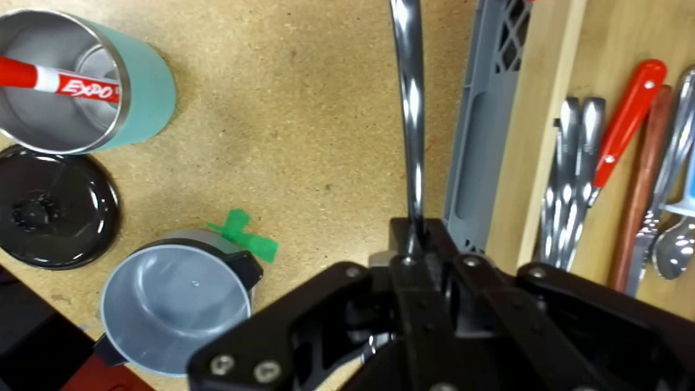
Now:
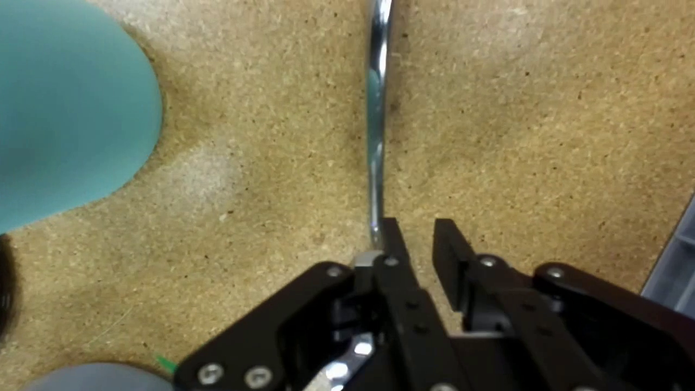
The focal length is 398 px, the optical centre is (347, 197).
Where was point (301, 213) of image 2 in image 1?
[261, 122]
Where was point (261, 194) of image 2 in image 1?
[237, 116]
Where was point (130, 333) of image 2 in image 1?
[187, 212]
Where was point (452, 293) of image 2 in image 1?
on the gripper
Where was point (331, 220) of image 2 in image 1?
[278, 122]
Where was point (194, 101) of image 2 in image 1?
[190, 74]
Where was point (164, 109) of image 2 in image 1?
[175, 82]
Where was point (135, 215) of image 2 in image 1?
[174, 144]
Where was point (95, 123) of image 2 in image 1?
[152, 85]
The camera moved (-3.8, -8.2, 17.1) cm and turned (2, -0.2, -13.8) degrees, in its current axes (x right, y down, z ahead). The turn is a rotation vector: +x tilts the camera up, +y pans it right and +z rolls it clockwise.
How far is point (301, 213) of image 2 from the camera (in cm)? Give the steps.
Match in image 1: (261, 122)
Lens distortion: small
Corrected for the turn = (261, 122) rotated by (-2, 0.2, 13.8) degrees = (282, 118)
Shift in y = 118 − 213 = -95 px
Pixels from centre = 118 − 197 = -79 px
Depth = (focal length × move down − pixels from centre × move ahead) ÷ shift = (398 × (-8.2) − (-79) × 17.1) ÷ (-95) = (-3263.6 − (-1350.9)) ÷ (-95) = -1912.7 ÷ (-95) = 20.1 cm
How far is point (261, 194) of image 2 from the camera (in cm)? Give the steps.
Match in image 1: (237, 116)
Lens distortion: small
Corrected for the turn = (237, 116) rotated by (-2, 0.2, 13.8) degrees = (260, 107)
Shift in y = 107 − 194 = -87 px
Pixels from centre = 107 − 197 = -90 px
Depth = (focal length × move down − pixels from centre × move ahead) ÷ shift = (398 × (-8.2) − (-90) × 17.1) ÷ (-87) = (-3263.6 − (-1539)) ÷ (-87) = -1724.6 ÷ (-87) = 19.8 cm
